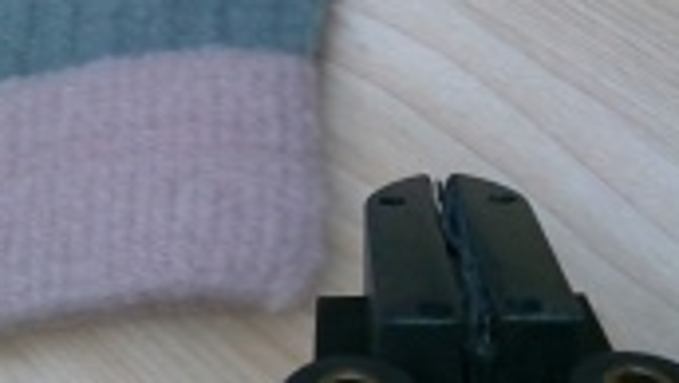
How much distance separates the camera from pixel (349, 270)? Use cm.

17.5 centimeters

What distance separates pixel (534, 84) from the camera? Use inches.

7.2 inches

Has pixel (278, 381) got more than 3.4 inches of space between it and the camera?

yes

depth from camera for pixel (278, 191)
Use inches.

7.0 inches

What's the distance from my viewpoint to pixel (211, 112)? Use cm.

18.5 centimeters

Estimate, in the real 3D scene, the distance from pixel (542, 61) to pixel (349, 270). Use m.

0.062 meters

